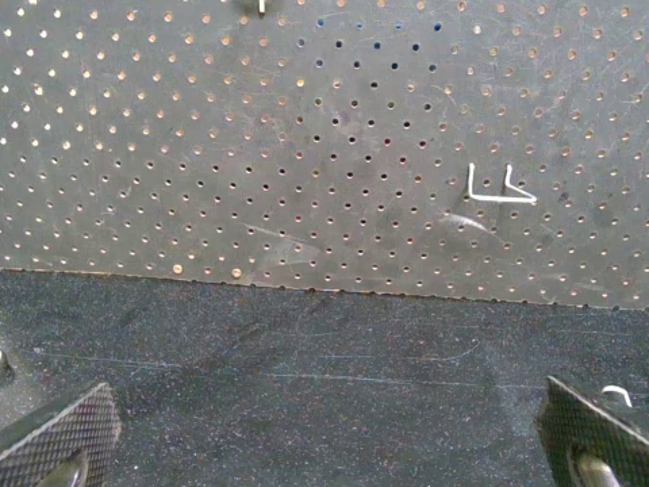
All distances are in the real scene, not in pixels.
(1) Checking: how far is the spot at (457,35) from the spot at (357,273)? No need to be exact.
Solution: 8 inches
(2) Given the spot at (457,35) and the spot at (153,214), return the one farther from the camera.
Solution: the spot at (153,214)
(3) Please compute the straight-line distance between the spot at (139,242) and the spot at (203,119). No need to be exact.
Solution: 5 inches
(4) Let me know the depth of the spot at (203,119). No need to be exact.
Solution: 13 inches
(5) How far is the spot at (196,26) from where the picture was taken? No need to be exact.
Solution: 12 inches
